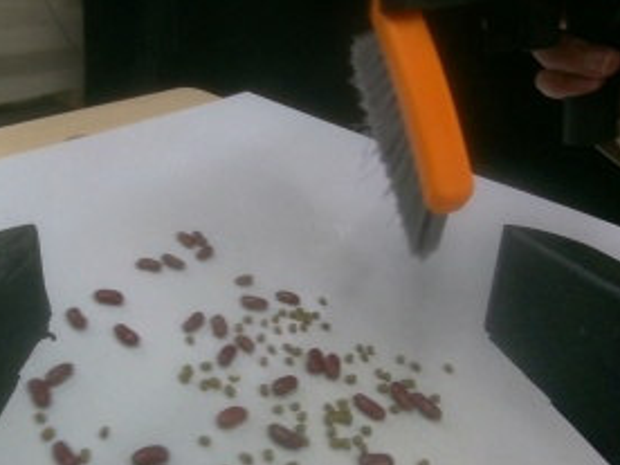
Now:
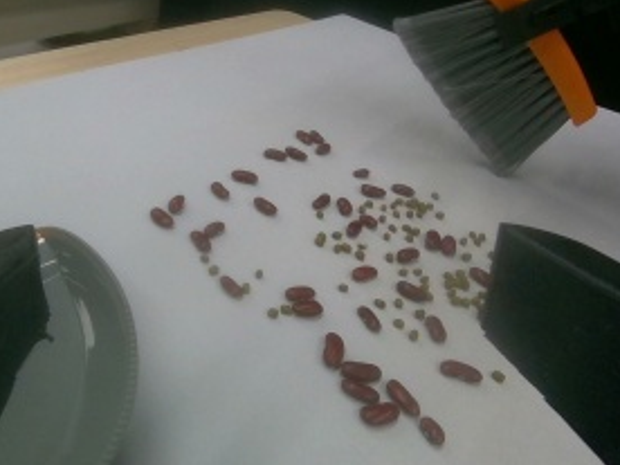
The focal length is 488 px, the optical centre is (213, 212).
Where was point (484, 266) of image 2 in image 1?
[369, 389]
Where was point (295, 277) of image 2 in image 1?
[149, 432]
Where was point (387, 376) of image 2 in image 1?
out of view
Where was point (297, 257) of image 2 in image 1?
[155, 402]
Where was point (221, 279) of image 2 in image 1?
[54, 447]
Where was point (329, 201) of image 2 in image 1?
[202, 320]
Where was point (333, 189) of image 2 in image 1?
[209, 304]
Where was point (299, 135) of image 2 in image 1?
[180, 238]
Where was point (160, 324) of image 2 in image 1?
out of view
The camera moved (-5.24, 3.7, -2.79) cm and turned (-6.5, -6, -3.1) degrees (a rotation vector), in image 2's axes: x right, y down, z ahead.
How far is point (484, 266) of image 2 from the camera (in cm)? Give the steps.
Match in image 1: (369, 389)
Lens distortion: small
Without the rotation = (369, 389) rotated by (6.5, 6, 3.1) degrees = (412, 343)
Disparity in y = 343 − 266 = 77 px
Pixels from centre = 343 − 212 = 131 px
Depth = (focal length × move down − pixels from centre × move ahead) ÷ disparity = (488 × 3.7 − 131 × (-2.79)) ÷ 77 = (1805.6 − (-365.49)) ÷ 77 = 2171.09 ÷ 77 = 28.2 cm
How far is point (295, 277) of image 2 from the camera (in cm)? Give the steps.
Match in image 1: (149, 432)
Lens distortion: small
Without the rotation = (149, 432) rotated by (6.5, 6, 3.1) degrees = (192, 365)
Disparity in x = 192 − 295 = -103 px
Pixels from centre = 192 − 213 = -21 px
Depth = (focal length × move right − pixels from centre × move ahead) ÷ disparity = (488 × (-5.24) − (-21) × (-2.79)) ÷ (-103) = (-2557.12 − 58.59) ÷ (-103) = -2615.71 ÷ (-103) = 25.4 cm
